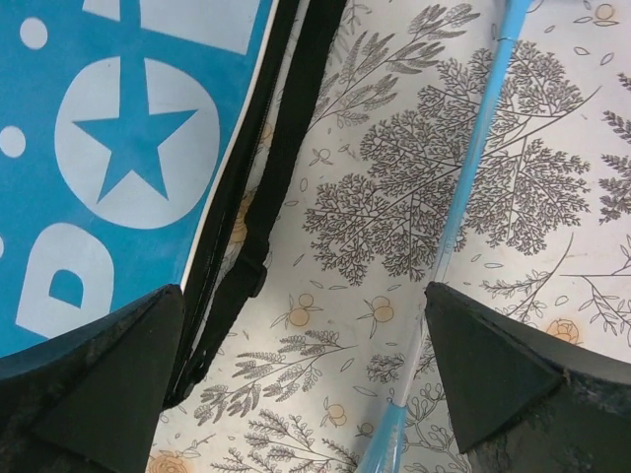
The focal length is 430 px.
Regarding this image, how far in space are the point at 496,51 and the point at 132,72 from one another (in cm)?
18.5

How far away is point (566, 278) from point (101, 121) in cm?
26.4

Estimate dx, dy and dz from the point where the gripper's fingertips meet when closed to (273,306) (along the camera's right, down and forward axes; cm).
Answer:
(-2.0, 2.1, 9.6)

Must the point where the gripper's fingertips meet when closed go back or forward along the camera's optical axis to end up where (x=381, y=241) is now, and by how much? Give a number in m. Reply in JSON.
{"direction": "forward", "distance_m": 0.083}

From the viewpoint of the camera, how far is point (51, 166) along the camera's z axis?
0.243 metres

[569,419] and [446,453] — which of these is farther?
[446,453]

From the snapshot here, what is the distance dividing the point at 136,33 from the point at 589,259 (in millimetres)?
265

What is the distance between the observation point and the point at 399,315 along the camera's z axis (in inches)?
9.27

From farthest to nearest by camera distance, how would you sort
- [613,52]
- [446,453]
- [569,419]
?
1. [446,453]
2. [613,52]
3. [569,419]

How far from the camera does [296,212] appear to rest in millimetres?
237

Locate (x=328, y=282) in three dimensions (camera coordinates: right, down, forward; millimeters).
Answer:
(7, 26, 239)

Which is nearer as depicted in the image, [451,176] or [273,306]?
[451,176]

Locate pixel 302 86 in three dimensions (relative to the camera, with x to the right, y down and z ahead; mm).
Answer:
(-7, -79, 226)

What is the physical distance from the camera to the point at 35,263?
251 mm

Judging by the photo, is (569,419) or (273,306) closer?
(569,419)

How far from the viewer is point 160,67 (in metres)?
0.226

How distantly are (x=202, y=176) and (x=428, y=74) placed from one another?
127mm

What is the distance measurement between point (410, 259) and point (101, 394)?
0.568 feet

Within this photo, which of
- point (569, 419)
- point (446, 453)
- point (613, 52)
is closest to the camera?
point (569, 419)

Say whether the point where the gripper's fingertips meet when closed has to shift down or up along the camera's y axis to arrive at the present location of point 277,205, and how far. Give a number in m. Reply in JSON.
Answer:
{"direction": "up", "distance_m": 0.037}

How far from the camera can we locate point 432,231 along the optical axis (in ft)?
0.747

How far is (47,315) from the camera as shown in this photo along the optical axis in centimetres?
25.3

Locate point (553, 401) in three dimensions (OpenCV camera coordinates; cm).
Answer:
(4.1, 2.8, 7.3)

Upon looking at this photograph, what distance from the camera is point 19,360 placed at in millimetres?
82

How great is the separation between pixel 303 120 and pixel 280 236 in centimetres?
6.5

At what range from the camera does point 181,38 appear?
0.725ft

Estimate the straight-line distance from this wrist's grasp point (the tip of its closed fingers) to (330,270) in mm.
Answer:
90
